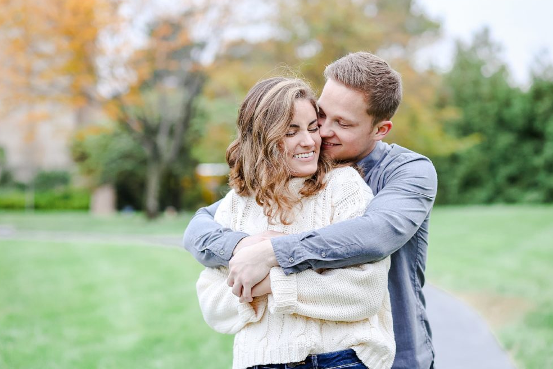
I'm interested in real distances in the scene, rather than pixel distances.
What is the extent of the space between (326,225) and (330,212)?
0.05 m

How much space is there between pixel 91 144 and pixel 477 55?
57.0ft

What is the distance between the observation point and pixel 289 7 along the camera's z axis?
16.4 metres

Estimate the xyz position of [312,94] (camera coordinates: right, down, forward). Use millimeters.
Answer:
(126, -318, 2011)

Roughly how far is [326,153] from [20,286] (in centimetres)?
763

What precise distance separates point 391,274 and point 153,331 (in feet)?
15.0

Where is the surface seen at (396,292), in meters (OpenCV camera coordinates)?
(0.44, 0.39, 2.07)

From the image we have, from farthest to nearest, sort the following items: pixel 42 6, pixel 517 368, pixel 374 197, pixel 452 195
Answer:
1. pixel 452 195
2. pixel 42 6
3. pixel 517 368
4. pixel 374 197

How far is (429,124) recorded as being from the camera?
697 inches

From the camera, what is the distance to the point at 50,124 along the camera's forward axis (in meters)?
26.9

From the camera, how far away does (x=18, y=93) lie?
16.2 metres

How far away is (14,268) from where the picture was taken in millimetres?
9630

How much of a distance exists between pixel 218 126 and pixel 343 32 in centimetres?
514

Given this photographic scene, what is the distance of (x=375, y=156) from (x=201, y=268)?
744 cm

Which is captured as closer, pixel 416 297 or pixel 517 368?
pixel 416 297

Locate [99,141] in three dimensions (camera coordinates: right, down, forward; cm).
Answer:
(-754, -182, 2426)

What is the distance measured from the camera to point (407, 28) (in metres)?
22.8

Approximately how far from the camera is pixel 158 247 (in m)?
11.5

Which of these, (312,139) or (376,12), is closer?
(312,139)

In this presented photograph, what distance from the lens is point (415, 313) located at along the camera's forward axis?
2.09m

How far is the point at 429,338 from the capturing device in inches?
87.0

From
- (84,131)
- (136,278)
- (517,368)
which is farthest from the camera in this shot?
(84,131)
